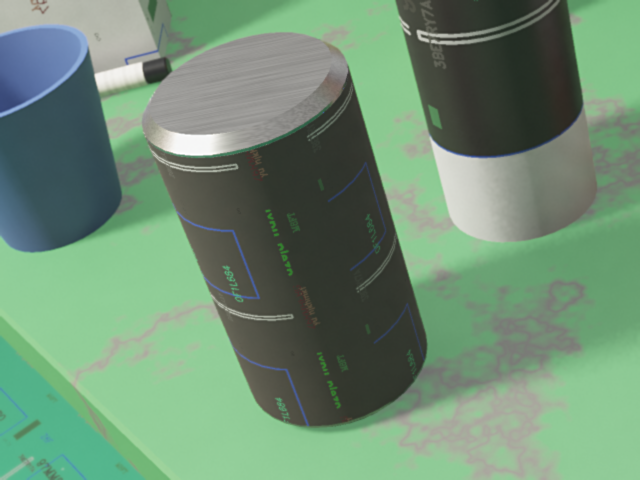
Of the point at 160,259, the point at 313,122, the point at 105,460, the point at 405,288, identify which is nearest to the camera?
the point at 313,122

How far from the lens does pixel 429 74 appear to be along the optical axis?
448 millimetres

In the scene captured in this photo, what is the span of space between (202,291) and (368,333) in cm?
12.3

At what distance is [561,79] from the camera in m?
0.447

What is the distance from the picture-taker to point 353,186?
0.379 m

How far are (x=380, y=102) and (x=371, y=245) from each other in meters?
0.209

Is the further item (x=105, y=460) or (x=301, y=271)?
(x=105, y=460)

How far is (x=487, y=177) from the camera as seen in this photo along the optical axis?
46.4 cm

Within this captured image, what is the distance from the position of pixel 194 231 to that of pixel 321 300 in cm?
4.5

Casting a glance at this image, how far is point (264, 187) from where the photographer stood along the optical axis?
14.28 inches

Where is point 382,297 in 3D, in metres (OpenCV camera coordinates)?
(0.020, 0.019, 0.403)

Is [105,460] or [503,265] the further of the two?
[105,460]

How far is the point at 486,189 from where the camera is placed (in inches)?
18.41

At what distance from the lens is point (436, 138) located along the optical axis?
0.470m

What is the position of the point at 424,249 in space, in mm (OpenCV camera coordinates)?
(41, 4, 491)

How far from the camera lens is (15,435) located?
1499mm

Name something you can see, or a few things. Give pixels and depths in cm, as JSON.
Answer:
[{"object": "cup", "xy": [52, 141], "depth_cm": 52.7}]
